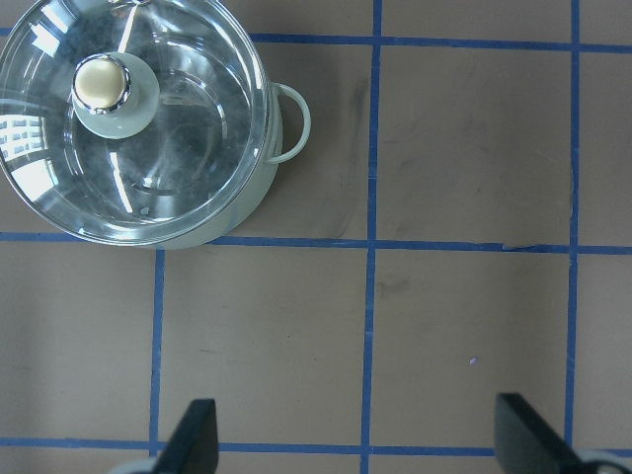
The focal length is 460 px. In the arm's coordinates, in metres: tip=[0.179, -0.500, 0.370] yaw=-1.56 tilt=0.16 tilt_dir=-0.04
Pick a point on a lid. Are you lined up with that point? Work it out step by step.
Lid: at (134, 106)
Going straight down, the gripper lands at: (328, 307)
Offset right in the picture ≈ -0.149 m
Offset up in the picture ≈ 0.174 m
Picture right, in the arm's axes = (cos(yaw), sin(yaw)) = (cos(-1.56), sin(-1.56)) = (0.011, -1.000)
Picture up, in the arm's axes = (-sin(yaw), cos(yaw)) = (1.000, 0.011)
Move = offset right × picture right + offset up × picture up = -0.149 × (0.011, -1.000) + 0.174 × (1.000, 0.011) = (0.172, 0.151) m
New position = tip + move = (0.179, -0.500) + (0.172, 0.151) = (0.351, -0.349) m
Distance to move = √(0.172² + 0.151²) = 0.229 m
Lined up (within 0.02 m)? 0.229 ≥ 0.02, so no
